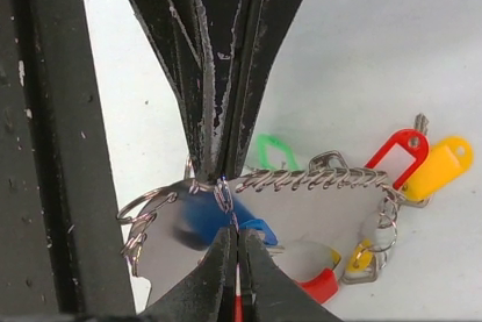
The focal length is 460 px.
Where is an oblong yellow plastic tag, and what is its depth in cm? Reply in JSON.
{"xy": [450, 159], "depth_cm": 25.3}
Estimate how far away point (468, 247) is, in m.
0.25
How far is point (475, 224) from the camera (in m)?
0.26
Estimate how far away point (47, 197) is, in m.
0.27
